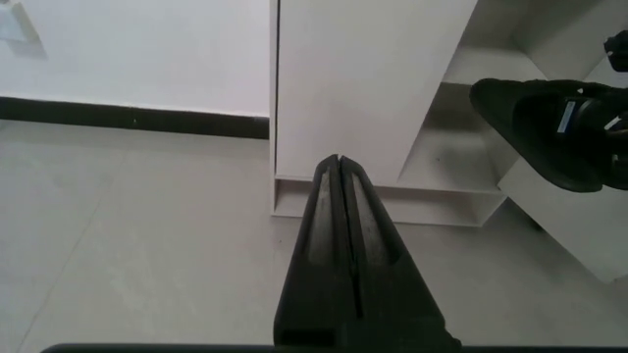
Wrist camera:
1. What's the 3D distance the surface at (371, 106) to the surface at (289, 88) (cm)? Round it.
12 cm
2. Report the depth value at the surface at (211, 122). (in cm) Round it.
72 cm
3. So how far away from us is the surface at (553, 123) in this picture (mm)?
329 mm
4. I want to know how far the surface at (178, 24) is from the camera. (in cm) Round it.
58 cm
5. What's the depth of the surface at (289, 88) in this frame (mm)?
422 mm
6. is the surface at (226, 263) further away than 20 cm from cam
yes
